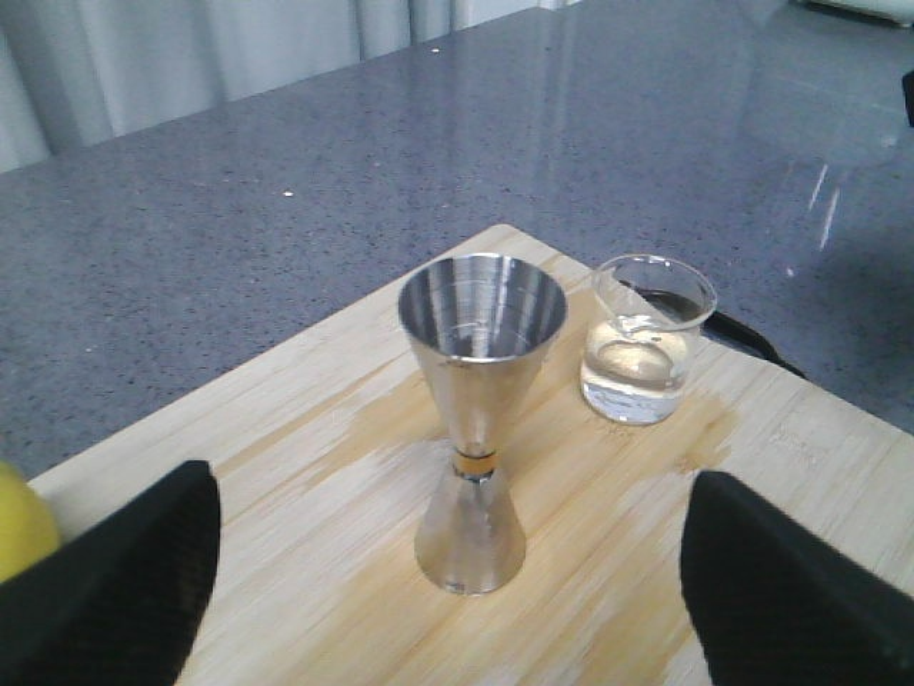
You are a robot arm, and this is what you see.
To make the centring error on the lemon at column 30, row 536 worse, should the camera be rotated left or right?
Answer:
right
Suppose a gust pushed the lemon at column 30, row 536 leftward in the camera's view. Would that bring it nearer to the jigger at column 480, row 315 side to side?
Answer:
no
